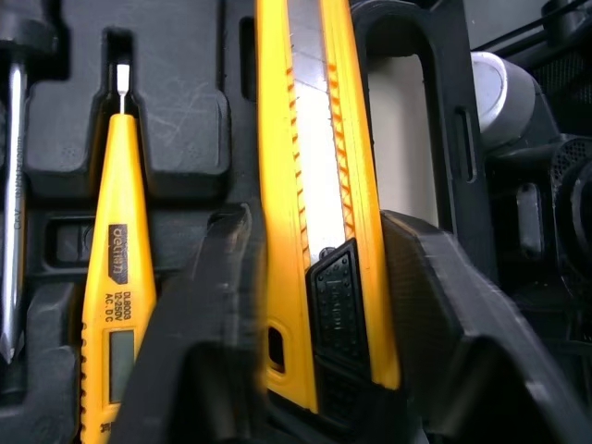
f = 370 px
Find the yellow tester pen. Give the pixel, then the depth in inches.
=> (110,306), 3.5 inches
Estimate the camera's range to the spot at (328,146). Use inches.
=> 3.8
